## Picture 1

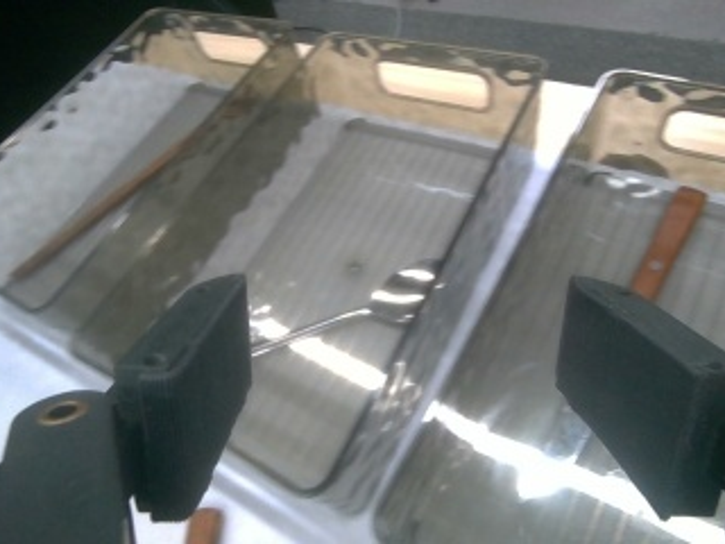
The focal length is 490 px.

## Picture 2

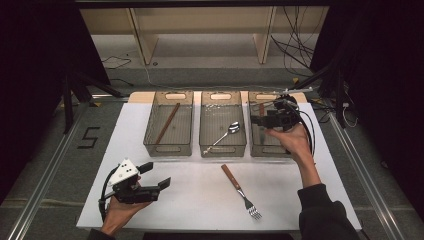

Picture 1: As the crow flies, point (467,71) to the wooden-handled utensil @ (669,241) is 158 millimeters.
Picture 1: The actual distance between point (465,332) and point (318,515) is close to 125 millimeters.
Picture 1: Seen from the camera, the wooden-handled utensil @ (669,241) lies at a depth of 279 millimeters.
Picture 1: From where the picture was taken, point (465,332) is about 283 millimeters away.
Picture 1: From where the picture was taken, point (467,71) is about 314 millimeters away.
